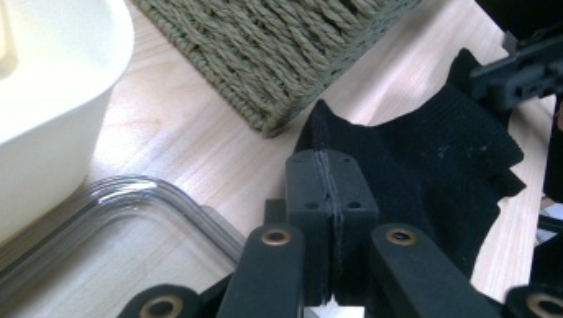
distance the spot at (x=434, y=166) and the spot at (x=501, y=76)
Answer in m. Just the number. 0.099
Verify: the spot at (x=294, y=105) has smaller depth from the camera than the spot at (x=266, y=10). no
Measured from the camera, is the spot at (x=501, y=76) farther than the spot at (x=128, y=149)? yes
Find the depth of the spot at (x=278, y=253). Answer in m. Just the number. 0.066
Which one's further back, the spot at (x=434, y=166) or the spot at (x=266, y=35)? spot at (x=434, y=166)
Now find how far the spot at (x=266, y=35) is from the spot at (x=278, y=253). Answer in m. Just the number. 0.108
